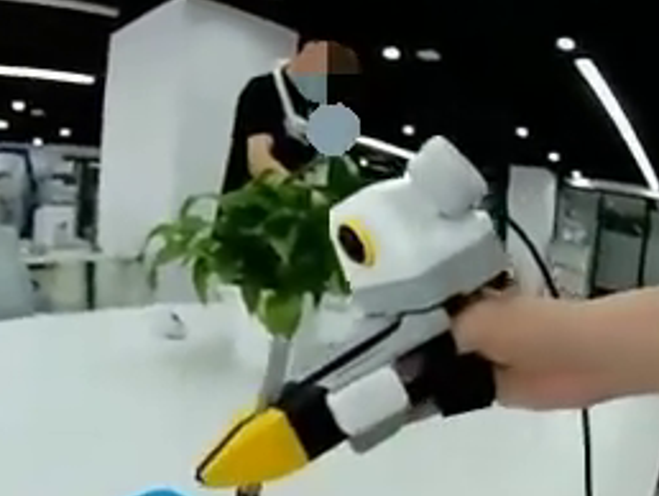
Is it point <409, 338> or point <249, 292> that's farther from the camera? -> point <249, 292>
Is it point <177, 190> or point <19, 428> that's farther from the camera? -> point <177, 190>
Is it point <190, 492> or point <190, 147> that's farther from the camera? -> point <190, 147>
